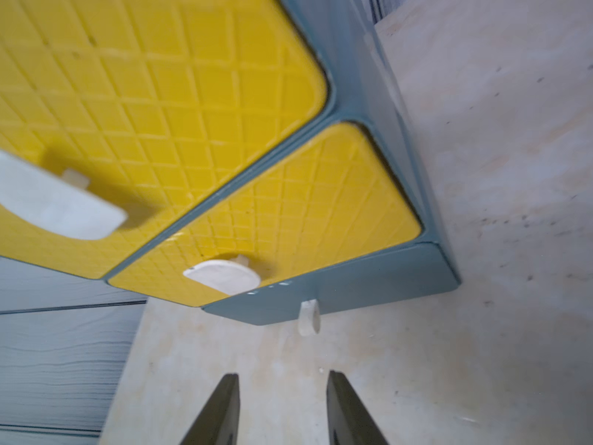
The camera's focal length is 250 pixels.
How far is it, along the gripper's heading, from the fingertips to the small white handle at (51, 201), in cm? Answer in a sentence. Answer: Counting only the direction the gripper points, the small white handle at (51, 201) is ahead of the jaw tips by 1.2 cm.
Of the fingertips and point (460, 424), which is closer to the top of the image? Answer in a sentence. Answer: The fingertips are nearer the top of the image than point (460, 424).
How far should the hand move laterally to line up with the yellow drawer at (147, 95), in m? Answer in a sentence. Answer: Relative to the jaws, the side-to-side position of the yellow drawer at (147, 95) is 0.034 m to the left.
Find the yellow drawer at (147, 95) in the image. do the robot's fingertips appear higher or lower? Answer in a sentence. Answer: In the image, the robot's fingertips appear lower than the yellow drawer at (147, 95).
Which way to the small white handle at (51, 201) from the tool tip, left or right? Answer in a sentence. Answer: Relative to the gripper, the small white handle at (51, 201) is on the left.
